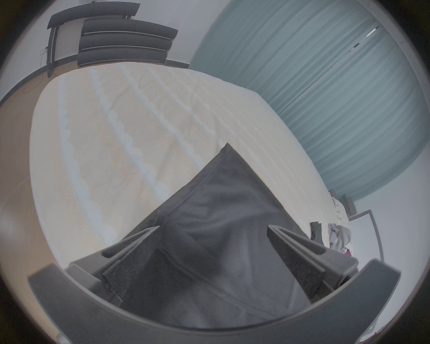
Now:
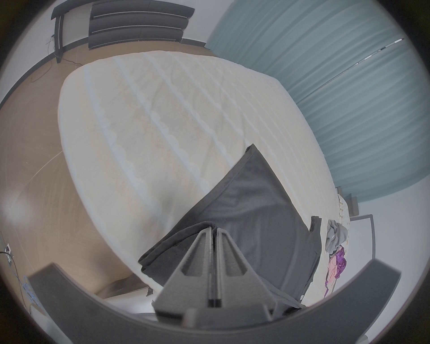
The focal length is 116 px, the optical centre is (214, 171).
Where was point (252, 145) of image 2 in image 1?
[227, 144]
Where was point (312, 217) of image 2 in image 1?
[311, 223]
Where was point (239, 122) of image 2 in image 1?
[212, 124]
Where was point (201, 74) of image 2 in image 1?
[172, 81]
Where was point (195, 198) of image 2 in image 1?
[146, 206]
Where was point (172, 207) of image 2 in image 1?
[115, 217]
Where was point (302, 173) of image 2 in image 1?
[291, 176]
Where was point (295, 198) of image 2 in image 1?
[288, 204]
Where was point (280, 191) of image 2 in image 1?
[268, 197]
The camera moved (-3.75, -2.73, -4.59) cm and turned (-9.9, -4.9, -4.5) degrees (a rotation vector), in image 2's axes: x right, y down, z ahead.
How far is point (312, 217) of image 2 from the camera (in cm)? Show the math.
In image 1: (311, 223)
Lens distortion: too large to triangulate
Depth ≈ 36.8 cm
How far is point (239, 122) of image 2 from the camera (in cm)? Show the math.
In image 1: (212, 124)
Lens distortion: small
Without the rotation = (212, 124) rotated by (9.9, 4.9, 4.5) degrees = (227, 99)
Parallax in y = 99 − 122 = -23 px
Pixels from centre = 99 − 171 = -72 px
Depth = (focal length × move down − pixels from centre × move ahead) / parallax = (116 × (-2.73) − (-72) × (-4.59)) / (-23) = (-316.68 − 330.48) / (-23) = -647.16 / (-23) = 28.1 cm
